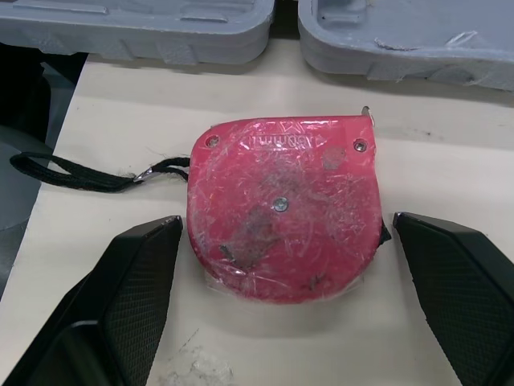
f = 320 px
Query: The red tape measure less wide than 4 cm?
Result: nope
